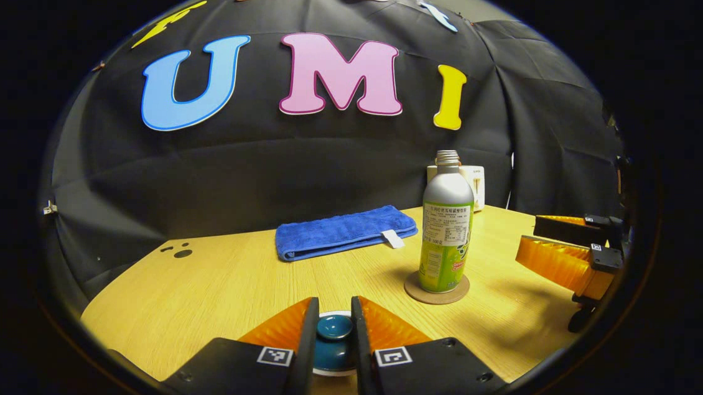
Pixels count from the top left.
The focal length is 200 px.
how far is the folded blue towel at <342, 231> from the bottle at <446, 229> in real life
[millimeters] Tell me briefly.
~320 millimetres

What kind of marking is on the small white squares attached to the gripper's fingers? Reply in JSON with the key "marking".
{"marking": "black-and-white square code pattern"}

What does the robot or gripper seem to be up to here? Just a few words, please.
Gripping a small teal, round object

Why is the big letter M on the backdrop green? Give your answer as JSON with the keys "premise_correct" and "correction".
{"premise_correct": false, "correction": "The letter M is pink, not green."}

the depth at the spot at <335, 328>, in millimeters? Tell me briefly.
The spot at <335, 328> sits about 101 millimetres away.

